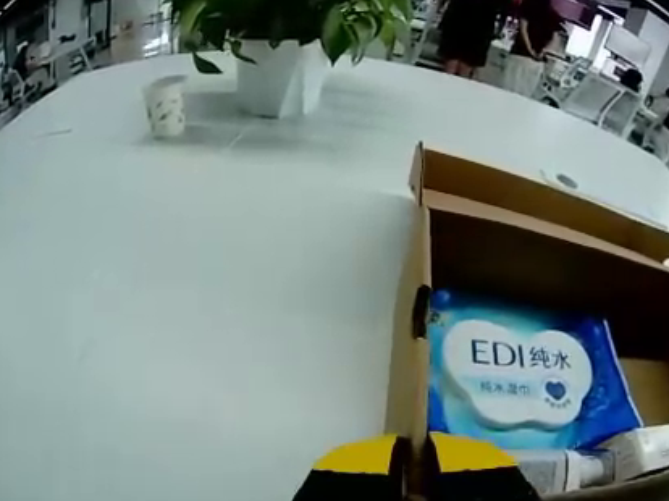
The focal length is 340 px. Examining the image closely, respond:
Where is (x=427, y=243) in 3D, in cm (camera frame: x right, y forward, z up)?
(4.4, 15.9, 0.4)

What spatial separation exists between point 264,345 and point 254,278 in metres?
0.062

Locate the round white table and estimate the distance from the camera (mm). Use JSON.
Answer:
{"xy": [130, 304], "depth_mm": 242}

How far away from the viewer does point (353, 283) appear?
267mm

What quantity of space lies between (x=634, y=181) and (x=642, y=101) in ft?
9.224

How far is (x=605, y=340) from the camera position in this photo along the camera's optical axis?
7.17 inches

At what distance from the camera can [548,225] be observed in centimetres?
30.1

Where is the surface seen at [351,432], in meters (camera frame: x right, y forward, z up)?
(0.006, 0.181, -0.107)

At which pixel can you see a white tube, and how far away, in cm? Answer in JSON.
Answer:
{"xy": [561, 471], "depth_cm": 11.3}

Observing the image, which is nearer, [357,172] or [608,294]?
[608,294]

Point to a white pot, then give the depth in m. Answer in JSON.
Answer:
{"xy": [280, 79], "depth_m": 0.456}

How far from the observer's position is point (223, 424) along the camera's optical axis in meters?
0.181

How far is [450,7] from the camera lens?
6.931 feet

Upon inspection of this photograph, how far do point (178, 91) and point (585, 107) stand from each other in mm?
2698

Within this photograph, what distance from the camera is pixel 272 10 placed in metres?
0.354

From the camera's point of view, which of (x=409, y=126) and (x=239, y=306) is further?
(x=409, y=126)

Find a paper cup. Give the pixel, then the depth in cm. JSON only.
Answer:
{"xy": [168, 104], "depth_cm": 41.9}

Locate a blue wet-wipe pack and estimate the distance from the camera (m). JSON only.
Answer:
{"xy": [527, 367], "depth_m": 0.178}

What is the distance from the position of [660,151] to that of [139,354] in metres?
4.130

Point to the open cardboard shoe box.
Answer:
[406,338]

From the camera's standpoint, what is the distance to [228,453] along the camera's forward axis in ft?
0.552

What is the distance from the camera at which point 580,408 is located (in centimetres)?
15.4

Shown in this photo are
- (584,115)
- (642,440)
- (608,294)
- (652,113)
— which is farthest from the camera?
(652,113)
